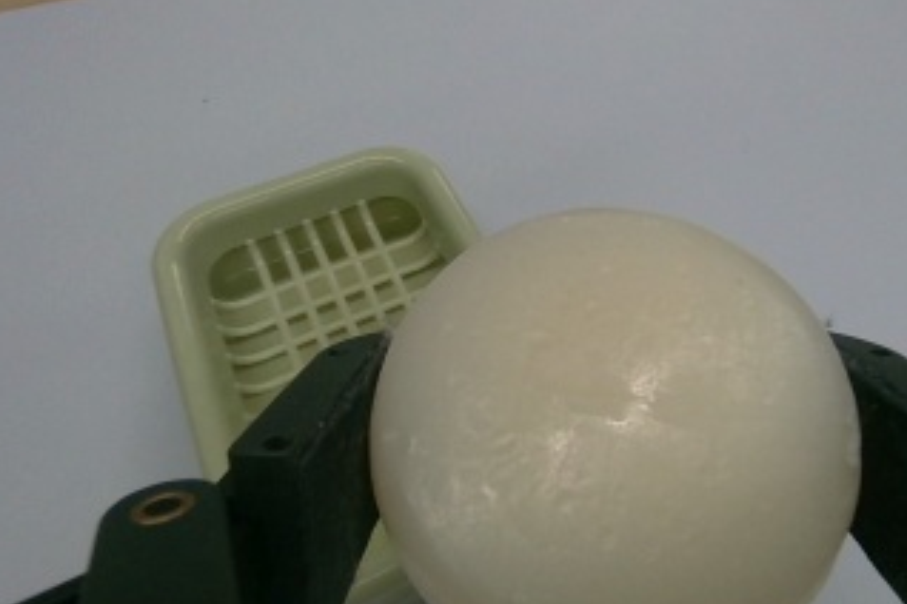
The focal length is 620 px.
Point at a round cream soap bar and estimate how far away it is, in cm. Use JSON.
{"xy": [614, 437], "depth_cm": 6.5}
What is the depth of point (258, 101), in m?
0.244
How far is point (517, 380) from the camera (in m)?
0.069
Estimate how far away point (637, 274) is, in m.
0.075
